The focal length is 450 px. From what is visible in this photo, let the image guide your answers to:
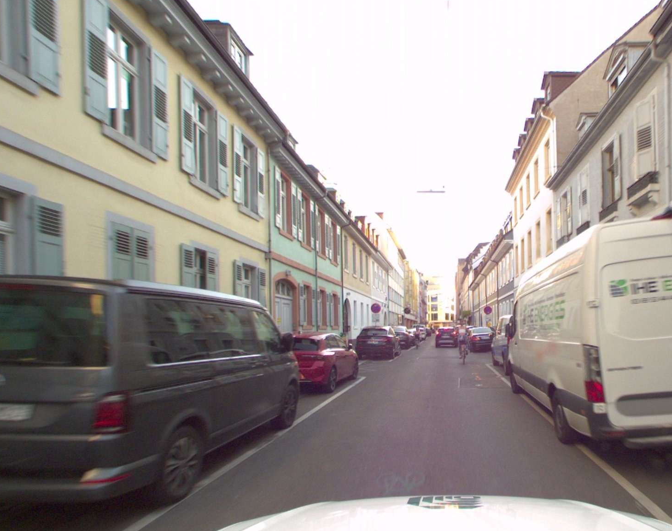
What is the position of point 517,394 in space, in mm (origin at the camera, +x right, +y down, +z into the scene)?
(3993, 2752, 8969)

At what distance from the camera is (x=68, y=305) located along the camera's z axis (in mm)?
3989

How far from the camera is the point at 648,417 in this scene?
337 cm

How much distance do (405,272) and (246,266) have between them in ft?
204

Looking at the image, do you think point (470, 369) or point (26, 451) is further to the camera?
point (470, 369)

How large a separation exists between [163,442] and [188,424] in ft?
1.49

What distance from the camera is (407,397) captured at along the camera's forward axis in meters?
9.26

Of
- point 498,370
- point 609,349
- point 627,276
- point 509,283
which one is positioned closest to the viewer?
point 627,276

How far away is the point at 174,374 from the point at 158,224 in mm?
7207

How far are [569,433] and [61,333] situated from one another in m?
5.14

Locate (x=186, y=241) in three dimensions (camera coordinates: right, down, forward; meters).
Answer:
(-3.33, -0.50, 11.87)

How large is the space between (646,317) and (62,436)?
504cm

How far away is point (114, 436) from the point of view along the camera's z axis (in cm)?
363

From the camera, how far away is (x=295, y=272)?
19.4 m

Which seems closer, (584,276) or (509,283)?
(584,276)

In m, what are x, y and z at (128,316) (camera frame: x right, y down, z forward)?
(-1.57, 0.42, 3.98)

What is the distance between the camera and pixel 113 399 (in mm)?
3738

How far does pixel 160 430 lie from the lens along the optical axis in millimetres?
3960

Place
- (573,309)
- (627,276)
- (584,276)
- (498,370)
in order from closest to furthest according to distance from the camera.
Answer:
(627,276) → (584,276) → (573,309) → (498,370)

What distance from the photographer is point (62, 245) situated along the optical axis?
27.3ft

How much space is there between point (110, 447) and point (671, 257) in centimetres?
514

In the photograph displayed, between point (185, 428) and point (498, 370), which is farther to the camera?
point (498, 370)

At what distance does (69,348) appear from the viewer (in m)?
3.96
